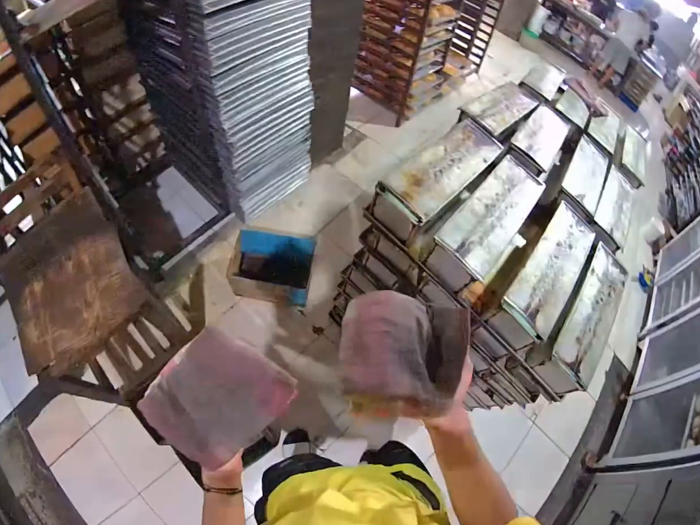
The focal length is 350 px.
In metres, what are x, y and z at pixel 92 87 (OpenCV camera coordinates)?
(-1.270, -0.904, 1.235)

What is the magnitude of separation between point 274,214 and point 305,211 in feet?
0.577

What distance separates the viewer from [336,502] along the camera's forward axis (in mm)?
420

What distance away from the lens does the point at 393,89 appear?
210.3cm

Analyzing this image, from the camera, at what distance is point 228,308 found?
60.45 inches

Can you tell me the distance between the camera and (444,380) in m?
0.407

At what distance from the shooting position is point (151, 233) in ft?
5.690

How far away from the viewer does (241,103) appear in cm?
113.4

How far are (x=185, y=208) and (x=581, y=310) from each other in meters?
1.952

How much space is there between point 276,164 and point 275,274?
504 millimetres

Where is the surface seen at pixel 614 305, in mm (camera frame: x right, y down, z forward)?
(703, 113, 712)

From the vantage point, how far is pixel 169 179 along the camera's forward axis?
198.2cm

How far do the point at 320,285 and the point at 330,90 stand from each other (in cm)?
103.4

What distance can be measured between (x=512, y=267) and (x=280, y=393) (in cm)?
75.1

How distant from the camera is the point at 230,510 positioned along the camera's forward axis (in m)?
0.373

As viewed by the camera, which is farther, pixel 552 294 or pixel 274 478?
pixel 274 478

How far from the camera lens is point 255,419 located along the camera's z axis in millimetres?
365

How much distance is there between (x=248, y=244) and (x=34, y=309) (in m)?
0.991

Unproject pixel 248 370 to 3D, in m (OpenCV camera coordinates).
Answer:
(-0.109, 0.120, 0.360)
